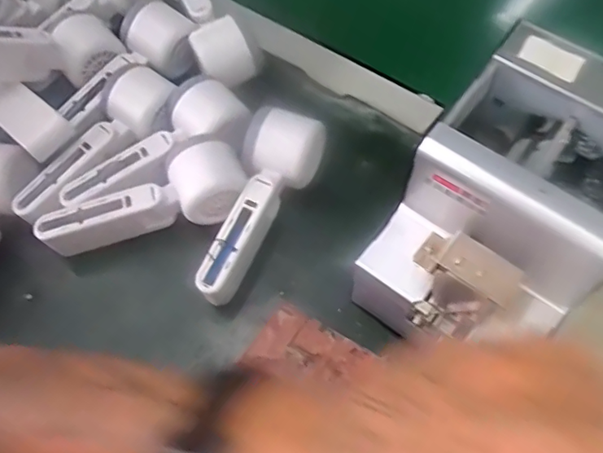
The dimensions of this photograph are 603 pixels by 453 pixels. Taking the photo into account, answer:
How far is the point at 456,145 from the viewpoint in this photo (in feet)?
1.011

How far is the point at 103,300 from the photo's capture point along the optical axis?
0.442 m

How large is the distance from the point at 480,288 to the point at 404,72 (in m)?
0.492

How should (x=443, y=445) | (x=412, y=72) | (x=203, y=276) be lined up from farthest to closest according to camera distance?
1. (x=412, y=72)
2. (x=203, y=276)
3. (x=443, y=445)

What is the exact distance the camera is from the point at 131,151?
1.445ft

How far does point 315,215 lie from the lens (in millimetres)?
461

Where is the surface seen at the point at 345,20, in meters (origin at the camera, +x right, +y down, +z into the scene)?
(0.053, -0.250, 0.665)

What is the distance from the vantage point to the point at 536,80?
33.6 cm

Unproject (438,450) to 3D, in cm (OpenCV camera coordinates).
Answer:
(4.9, 8.1, 19.4)

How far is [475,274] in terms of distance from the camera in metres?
0.320

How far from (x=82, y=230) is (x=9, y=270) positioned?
7.7 centimetres

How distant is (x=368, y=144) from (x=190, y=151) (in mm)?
157

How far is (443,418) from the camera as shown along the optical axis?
20.4cm

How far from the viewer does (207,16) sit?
503 mm

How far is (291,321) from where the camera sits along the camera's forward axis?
1.227ft

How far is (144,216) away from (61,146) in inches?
3.59

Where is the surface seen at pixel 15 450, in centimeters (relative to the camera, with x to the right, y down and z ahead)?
(-12.8, 10.1, 23.8)

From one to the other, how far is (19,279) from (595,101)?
435mm

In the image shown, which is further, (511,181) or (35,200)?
(35,200)

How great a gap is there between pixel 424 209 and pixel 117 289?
0.844ft

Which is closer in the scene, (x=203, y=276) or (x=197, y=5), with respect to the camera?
(x=203, y=276)

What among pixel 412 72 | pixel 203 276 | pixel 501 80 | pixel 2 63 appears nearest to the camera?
pixel 501 80
